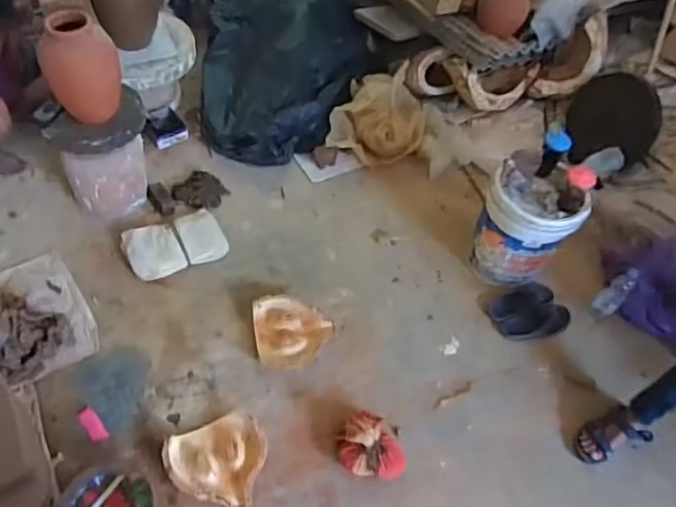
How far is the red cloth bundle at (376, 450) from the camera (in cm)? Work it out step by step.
Edges: (336, 454), (406, 454)
Actual size ≈ 20.2 cm
Size in pixels = 406 - 336 = 70 px
Focal length ≈ 540 px
Depth = focal length · actual size / size in pixels = 540 · 20.2 / 70 = 155.8 cm
